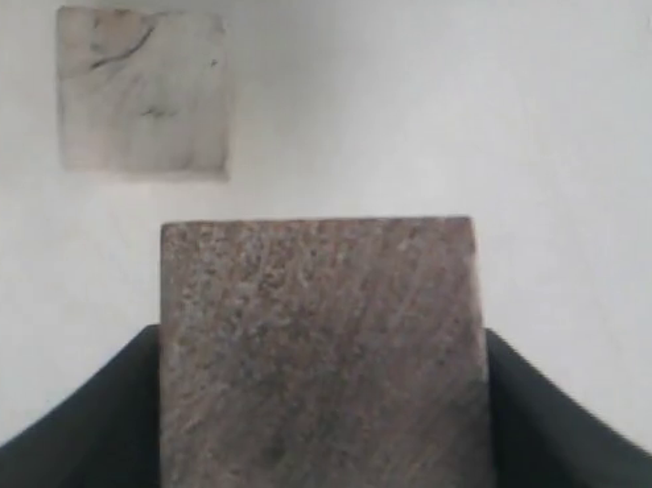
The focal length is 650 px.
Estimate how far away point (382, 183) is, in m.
0.197
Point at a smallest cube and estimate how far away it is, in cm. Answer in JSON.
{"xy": [143, 89], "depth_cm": 15.3}
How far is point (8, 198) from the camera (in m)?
0.186
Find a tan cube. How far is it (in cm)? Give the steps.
Pixel: (318, 366)
Endpoints: (160, 375), (487, 375)
Size in pixels = 487 − 160 = 327 px
Real size ≈ 4.6 cm
Distance = focal length × real size ÷ size in pixels = 650 × 4.6 ÷ 327 = 9.1 cm
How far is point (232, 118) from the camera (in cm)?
19.3
